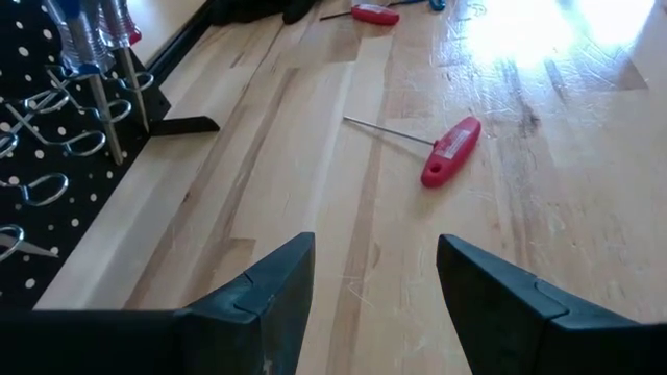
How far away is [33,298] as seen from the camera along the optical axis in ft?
0.80

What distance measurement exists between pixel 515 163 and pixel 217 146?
281mm

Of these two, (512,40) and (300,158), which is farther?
(512,40)

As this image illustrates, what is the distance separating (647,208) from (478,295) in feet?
0.73

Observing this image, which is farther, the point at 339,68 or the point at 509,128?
the point at 339,68

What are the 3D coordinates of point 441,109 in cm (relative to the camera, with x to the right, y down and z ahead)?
(10.0, -7.7, 31.9)

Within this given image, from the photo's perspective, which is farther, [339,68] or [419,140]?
[339,68]

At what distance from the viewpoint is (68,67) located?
0.23 meters

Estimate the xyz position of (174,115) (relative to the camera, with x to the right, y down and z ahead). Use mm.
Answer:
(-198, -93, 410)

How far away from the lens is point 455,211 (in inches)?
9.67

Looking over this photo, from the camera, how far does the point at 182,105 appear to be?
0.42 meters

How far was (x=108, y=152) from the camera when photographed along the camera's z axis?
292 mm

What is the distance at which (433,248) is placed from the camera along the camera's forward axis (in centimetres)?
23.1

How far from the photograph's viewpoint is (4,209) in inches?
8.63

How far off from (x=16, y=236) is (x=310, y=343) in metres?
0.21

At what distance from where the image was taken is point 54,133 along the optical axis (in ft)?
0.82

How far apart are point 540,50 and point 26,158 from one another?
46.0 centimetres

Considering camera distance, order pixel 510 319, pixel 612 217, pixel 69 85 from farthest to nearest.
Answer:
pixel 69 85 → pixel 612 217 → pixel 510 319

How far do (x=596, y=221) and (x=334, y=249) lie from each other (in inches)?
6.95

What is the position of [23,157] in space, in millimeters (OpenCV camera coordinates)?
(-216, -23, 230)

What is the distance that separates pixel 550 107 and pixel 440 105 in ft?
0.31

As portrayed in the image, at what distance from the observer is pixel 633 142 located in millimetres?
253

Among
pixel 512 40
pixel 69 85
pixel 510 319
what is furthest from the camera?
pixel 512 40
